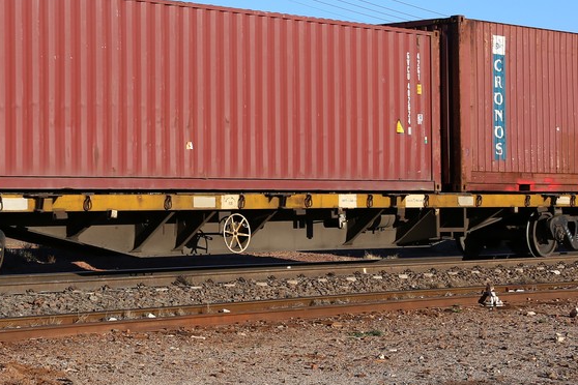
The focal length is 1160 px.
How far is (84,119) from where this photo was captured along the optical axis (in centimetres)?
1390

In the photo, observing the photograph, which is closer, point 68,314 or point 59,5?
point 68,314

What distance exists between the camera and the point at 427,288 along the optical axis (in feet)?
50.5

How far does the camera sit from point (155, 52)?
47.7 feet

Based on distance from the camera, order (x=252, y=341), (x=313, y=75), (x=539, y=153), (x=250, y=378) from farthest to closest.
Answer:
1. (x=539, y=153)
2. (x=313, y=75)
3. (x=252, y=341)
4. (x=250, y=378)

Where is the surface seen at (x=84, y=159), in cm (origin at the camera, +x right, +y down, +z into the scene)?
(-247, -39, 1393)

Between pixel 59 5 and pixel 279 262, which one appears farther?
pixel 279 262

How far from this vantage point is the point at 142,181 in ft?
47.6

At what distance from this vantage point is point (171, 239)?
50.8ft

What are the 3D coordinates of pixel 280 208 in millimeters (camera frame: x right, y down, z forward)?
(-125, 219, 15951)

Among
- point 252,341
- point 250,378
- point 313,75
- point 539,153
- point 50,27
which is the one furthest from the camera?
point 539,153

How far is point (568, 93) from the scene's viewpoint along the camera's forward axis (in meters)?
20.0

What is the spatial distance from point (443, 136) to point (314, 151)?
3.00 meters

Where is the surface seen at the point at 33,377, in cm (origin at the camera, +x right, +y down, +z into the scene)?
(-189, 137, 851)

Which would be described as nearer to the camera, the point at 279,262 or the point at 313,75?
the point at 313,75

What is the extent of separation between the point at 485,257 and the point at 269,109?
24.4 feet

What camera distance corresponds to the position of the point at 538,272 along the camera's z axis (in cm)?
1764

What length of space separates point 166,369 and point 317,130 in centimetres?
781

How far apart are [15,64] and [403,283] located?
6.19m

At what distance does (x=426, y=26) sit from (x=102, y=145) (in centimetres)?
675

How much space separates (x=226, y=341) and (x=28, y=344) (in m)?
1.79

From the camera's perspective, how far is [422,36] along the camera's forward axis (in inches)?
706

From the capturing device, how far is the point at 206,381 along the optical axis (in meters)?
8.54
